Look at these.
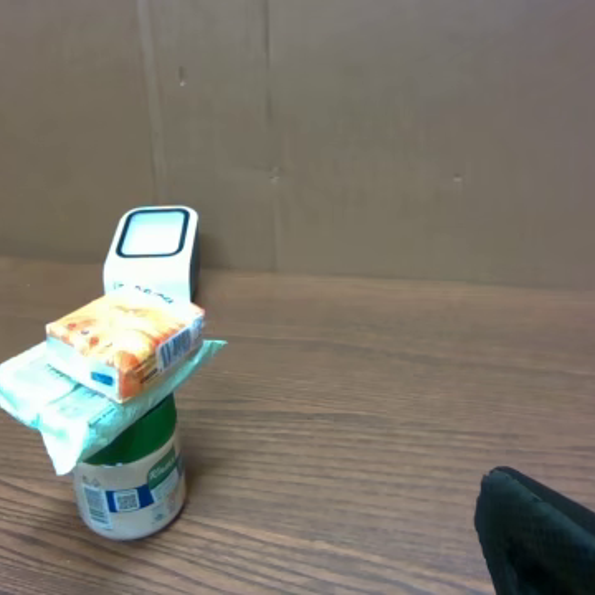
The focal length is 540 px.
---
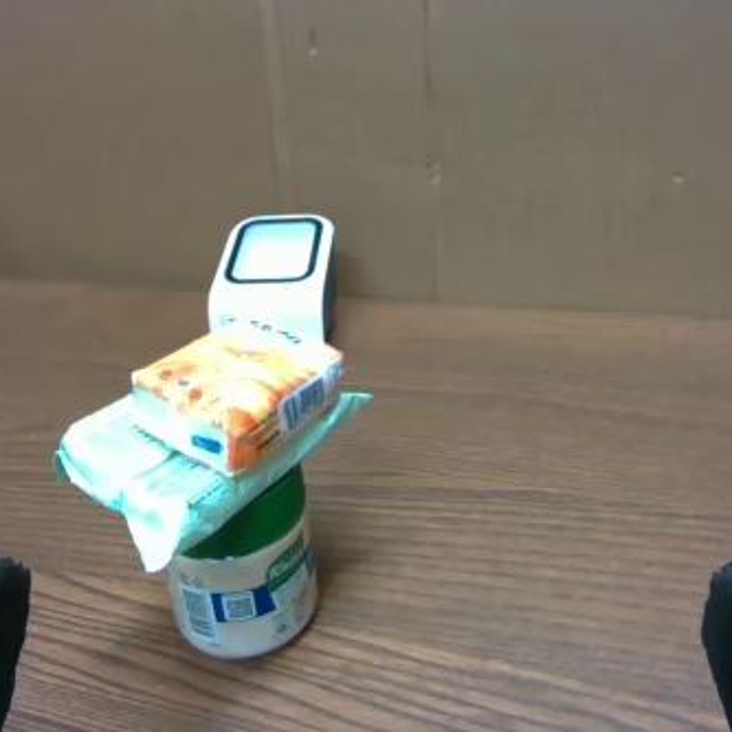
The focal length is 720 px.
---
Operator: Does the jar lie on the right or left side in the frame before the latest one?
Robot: left
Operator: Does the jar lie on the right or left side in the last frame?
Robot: left
